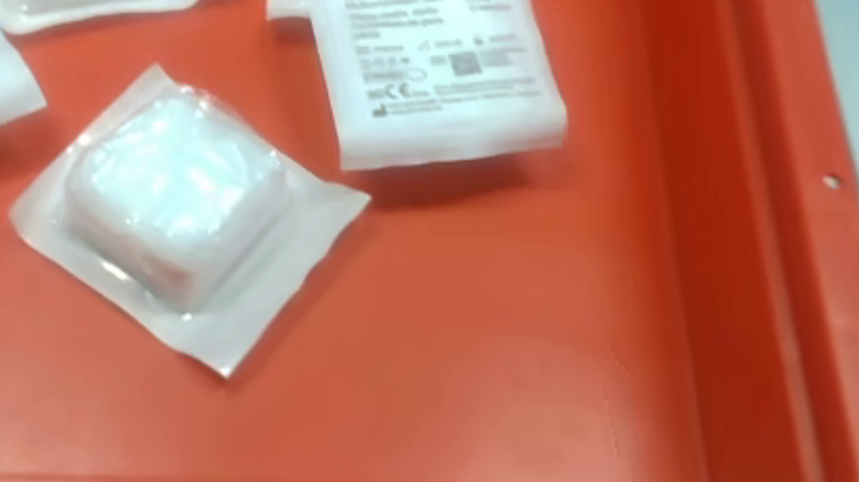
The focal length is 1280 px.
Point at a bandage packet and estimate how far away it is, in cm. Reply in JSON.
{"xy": [171, 207], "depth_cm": 36.1}
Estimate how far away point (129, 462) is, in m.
0.35
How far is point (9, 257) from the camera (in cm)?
38.0
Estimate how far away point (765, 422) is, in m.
0.33
